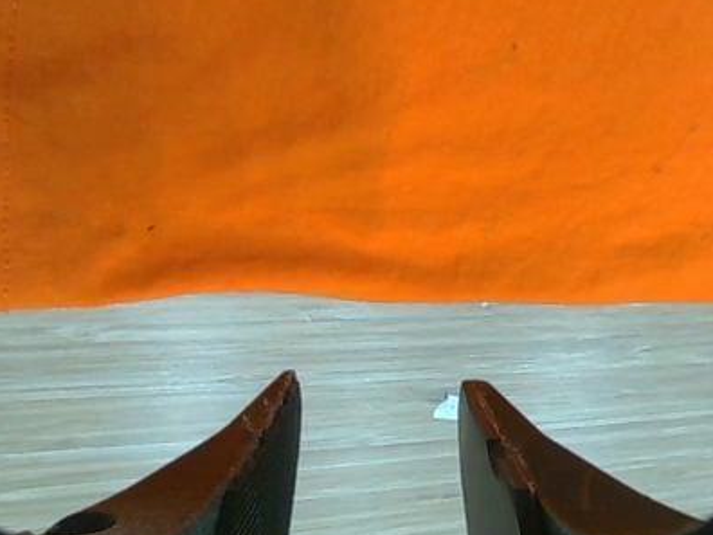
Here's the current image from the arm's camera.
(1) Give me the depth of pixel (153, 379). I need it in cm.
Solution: 21.9 cm
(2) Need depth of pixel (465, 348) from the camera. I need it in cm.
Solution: 24.5 cm
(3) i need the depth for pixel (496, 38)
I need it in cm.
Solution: 17.6 cm
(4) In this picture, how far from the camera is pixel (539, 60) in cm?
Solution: 18.3 cm
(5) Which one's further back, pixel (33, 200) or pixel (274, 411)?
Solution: pixel (33, 200)
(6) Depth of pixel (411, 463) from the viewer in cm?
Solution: 27.6 cm
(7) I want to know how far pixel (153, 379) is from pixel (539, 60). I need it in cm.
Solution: 14.5 cm
